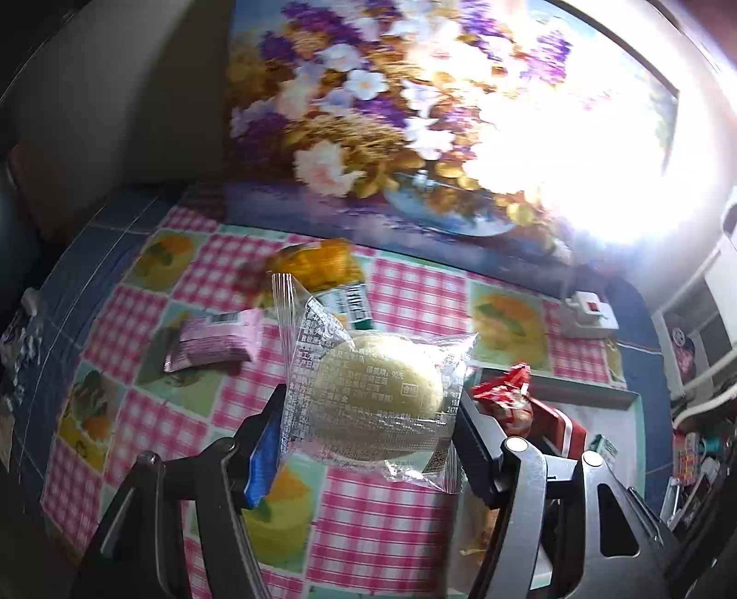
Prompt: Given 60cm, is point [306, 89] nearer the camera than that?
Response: yes

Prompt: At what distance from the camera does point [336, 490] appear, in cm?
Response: 21.6cm

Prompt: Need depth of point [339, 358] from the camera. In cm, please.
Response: 10.4cm

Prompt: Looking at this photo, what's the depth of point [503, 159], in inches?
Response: 10.3in

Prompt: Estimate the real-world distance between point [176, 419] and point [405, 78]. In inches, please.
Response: 16.9in

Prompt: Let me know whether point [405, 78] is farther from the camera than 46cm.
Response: no

